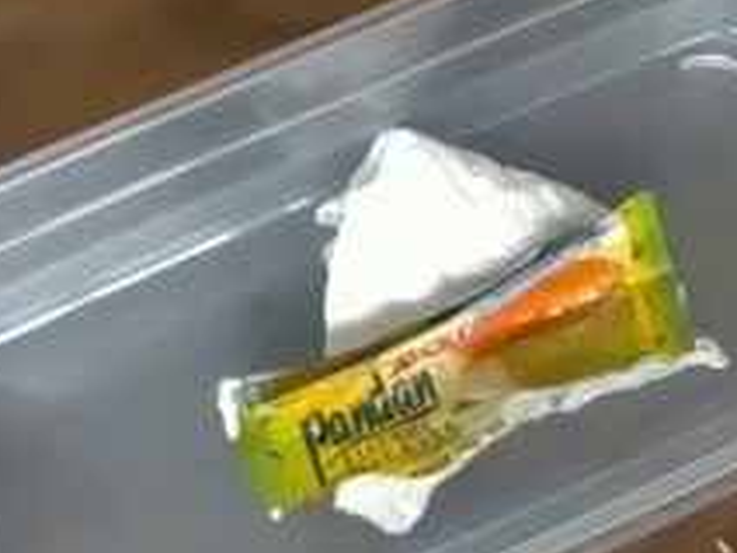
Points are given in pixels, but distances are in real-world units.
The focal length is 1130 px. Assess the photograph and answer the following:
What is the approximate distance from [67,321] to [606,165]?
0.18 meters

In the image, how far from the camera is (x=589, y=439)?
34.2cm

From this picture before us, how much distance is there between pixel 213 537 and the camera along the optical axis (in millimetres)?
349

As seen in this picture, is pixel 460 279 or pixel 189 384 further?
pixel 189 384

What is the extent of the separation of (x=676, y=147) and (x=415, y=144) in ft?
0.30

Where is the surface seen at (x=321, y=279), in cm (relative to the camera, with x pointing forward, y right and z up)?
(36.0, -1.4, -0.1)

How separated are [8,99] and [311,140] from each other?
107 mm

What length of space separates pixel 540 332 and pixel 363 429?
0.06 m

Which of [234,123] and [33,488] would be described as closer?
[234,123]

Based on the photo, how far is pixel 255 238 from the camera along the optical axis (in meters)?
0.36

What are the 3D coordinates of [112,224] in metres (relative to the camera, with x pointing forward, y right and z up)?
(0.349, -0.076, 0.016)

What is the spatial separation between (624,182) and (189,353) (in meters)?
0.15

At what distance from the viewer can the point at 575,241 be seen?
1.041ft

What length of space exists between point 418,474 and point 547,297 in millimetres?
62

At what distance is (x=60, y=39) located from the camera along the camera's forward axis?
1.257 ft

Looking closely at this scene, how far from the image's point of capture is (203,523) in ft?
1.15

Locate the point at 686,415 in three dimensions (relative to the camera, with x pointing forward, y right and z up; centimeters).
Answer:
(34.1, 9.9, -4.3)

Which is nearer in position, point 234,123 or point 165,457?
point 234,123

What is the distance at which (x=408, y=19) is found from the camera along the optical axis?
30.3 centimetres

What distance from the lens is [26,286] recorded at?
35.5 cm

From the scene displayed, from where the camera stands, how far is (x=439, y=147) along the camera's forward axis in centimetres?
32.3
